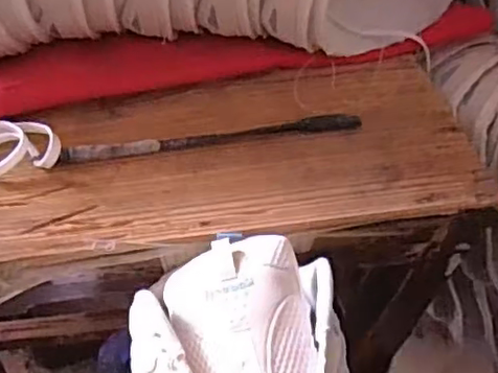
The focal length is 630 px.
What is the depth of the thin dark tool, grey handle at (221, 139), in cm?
45.1
